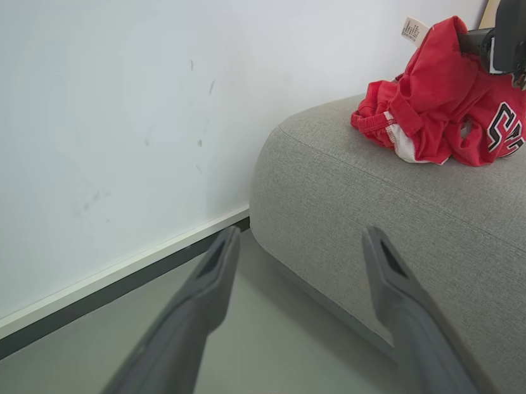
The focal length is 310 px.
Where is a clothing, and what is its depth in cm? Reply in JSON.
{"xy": [438, 105], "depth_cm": 34.0}
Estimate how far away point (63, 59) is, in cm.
34.0
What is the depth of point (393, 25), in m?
0.796
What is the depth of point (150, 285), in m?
0.590
